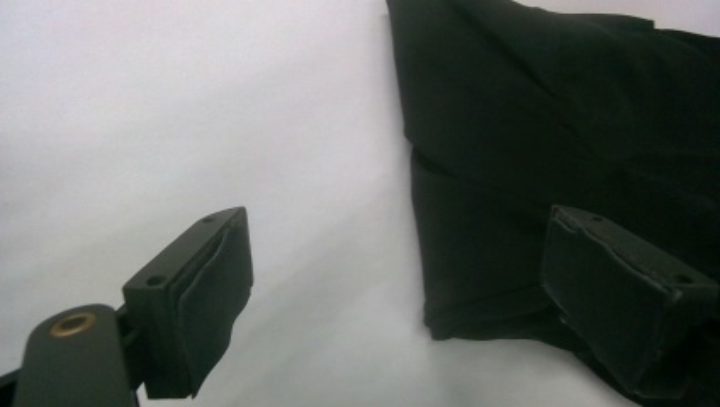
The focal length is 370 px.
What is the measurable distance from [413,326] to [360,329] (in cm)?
2.1

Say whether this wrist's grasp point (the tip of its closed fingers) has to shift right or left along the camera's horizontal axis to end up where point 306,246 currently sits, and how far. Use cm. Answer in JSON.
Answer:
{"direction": "left", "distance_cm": 3.1}

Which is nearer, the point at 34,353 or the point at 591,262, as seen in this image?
the point at 34,353

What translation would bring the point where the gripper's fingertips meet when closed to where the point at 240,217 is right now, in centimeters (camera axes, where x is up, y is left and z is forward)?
(0.4, 4.0, -2.1)

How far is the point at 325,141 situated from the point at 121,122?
8.9 cm

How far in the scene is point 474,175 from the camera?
0.545ft

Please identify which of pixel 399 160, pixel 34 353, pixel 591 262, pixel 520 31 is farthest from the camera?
pixel 520 31

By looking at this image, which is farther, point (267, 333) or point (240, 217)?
point (267, 333)

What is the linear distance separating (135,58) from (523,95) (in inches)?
7.68

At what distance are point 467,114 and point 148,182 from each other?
149mm

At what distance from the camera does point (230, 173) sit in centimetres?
15.8

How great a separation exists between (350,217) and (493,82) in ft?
0.357

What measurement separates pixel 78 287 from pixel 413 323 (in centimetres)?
12.3

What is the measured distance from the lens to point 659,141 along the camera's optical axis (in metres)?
0.192

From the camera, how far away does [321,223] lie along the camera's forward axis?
0.507 feet

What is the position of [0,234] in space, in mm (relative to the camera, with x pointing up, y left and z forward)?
(-11, 132, 134)

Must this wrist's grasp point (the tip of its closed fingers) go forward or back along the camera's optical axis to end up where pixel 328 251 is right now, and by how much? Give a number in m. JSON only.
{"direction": "forward", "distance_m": 0.036}

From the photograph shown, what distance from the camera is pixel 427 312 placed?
14.4cm

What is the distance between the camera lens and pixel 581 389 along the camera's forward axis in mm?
141

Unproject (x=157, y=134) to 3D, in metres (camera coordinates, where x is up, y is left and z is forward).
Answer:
(0.030, 0.089, 0.160)

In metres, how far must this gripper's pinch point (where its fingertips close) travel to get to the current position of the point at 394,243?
0.043

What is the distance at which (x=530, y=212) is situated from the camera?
16.2 cm

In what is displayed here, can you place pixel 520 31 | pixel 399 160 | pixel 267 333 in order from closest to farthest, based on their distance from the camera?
pixel 267 333, pixel 399 160, pixel 520 31

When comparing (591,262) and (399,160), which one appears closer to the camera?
(591,262)

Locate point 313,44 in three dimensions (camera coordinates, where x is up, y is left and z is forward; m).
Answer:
(0.084, 0.025, 0.195)

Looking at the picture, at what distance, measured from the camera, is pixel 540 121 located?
0.188m

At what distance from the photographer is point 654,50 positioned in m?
0.219
